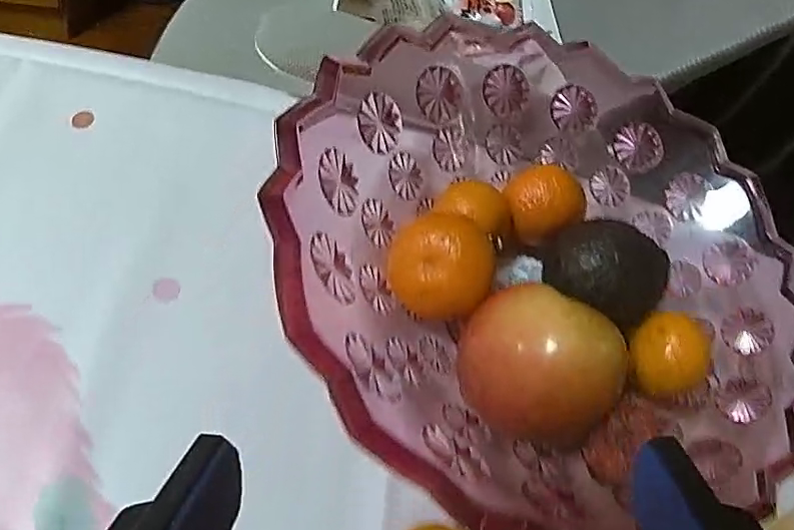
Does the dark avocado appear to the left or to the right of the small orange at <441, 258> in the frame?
right
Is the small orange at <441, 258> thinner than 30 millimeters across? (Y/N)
N
